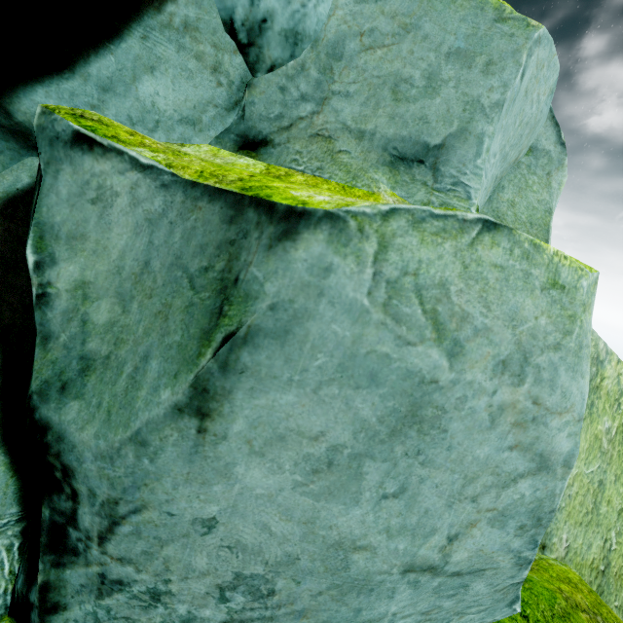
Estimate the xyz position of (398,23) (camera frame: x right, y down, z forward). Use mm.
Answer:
(382, -1261, 1365)

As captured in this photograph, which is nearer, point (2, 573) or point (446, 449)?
point (446, 449)

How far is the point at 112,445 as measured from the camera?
2.81 ft

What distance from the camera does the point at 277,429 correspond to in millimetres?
831

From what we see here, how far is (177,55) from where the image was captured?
1.21 m

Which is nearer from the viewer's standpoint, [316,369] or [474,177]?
[316,369]

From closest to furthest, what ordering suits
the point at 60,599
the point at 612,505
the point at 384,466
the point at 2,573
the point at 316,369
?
the point at 316,369
the point at 384,466
the point at 60,599
the point at 2,573
the point at 612,505

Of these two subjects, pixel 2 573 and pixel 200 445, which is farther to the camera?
pixel 2 573

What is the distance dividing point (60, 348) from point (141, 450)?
0.40 m

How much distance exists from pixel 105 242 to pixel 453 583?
157 cm

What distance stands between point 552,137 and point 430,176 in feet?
5.53

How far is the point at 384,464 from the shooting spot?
87cm

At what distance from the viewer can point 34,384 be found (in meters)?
0.91

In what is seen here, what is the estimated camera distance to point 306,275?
76 cm

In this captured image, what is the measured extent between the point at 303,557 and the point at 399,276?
2.88 feet

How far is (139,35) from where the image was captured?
3.77 ft

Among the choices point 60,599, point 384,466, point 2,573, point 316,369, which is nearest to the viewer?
point 316,369

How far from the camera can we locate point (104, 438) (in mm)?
861

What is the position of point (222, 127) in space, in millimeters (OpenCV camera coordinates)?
(-407, -843, 1423)

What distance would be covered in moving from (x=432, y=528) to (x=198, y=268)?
3.37 ft

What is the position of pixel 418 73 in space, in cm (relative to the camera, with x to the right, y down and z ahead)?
(48, -106, 139)

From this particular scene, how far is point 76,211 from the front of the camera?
3.01 ft

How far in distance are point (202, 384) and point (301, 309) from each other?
320mm
